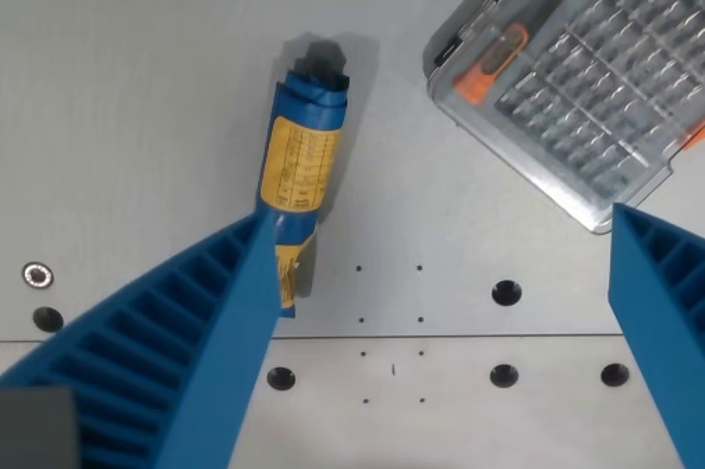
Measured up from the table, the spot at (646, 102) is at 16 mm.
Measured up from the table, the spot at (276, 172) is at 28 mm.
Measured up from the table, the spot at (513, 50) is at 17 mm.
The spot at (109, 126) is 0 mm above the table.
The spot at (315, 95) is 31 mm above the table.
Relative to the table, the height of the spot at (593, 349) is 0 mm.
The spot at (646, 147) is 17 mm above the table.
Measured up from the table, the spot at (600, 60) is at 16 mm.
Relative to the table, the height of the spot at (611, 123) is 16 mm.
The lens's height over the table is 435 mm.
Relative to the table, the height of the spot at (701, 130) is 17 mm.
